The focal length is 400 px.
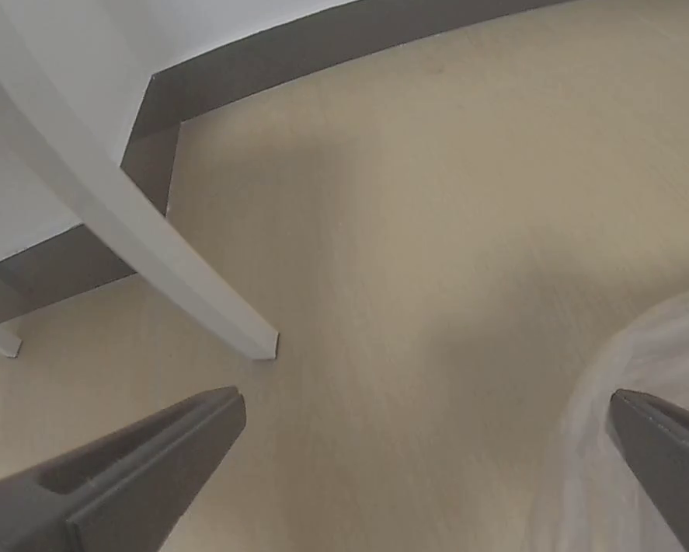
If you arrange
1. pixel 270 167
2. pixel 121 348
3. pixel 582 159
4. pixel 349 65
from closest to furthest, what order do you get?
pixel 582 159
pixel 121 348
pixel 270 167
pixel 349 65

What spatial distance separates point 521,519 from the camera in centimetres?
24.2

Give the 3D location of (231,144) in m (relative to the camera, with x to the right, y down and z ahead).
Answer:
(-0.162, -0.177, 0.541)

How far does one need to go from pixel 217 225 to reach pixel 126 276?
0.128 m

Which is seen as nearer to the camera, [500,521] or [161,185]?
[500,521]

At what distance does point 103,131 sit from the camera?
40.4cm

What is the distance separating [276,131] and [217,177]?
0.102m

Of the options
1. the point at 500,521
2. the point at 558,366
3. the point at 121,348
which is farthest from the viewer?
the point at 121,348

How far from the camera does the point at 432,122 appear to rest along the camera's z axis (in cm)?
45.8

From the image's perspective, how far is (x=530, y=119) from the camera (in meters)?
0.417

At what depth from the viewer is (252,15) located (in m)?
0.498

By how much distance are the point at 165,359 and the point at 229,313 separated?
0.466ft

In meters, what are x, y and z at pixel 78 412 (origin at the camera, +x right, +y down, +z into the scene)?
(-0.279, 0.149, 0.389)

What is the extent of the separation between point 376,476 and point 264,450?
9.3 centimetres

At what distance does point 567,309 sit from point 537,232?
8.2 centimetres

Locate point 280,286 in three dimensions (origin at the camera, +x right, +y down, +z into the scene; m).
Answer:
(-0.063, 0.011, 0.398)

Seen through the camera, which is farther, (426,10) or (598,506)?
(426,10)

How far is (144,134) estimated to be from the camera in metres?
0.494

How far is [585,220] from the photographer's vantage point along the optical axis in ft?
1.095

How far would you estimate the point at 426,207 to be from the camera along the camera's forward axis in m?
0.396

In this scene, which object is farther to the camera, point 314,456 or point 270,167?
point 270,167

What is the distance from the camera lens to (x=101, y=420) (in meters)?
0.377

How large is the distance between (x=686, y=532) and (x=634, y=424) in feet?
0.089
